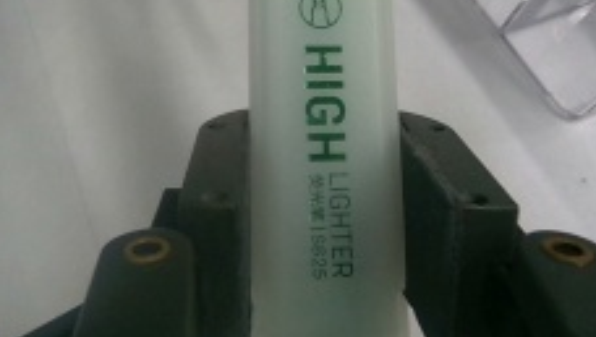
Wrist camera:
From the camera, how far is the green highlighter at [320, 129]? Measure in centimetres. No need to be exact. 8 centimetres
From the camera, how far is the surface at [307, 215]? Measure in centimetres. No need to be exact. 8 centimetres
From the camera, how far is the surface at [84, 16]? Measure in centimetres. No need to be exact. 19 centimetres
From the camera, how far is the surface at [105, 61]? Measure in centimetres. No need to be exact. 18 centimetres
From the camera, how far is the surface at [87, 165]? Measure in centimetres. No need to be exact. 17 centimetres
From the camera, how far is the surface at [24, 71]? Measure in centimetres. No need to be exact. 18 centimetres
